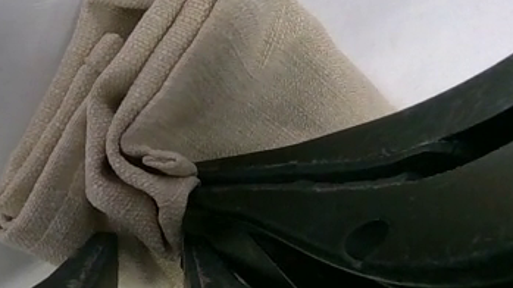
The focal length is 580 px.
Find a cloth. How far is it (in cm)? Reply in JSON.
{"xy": [194, 62], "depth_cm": 13.2}
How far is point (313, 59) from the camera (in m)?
0.159
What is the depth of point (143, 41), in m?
0.131
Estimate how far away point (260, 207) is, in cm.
11.8
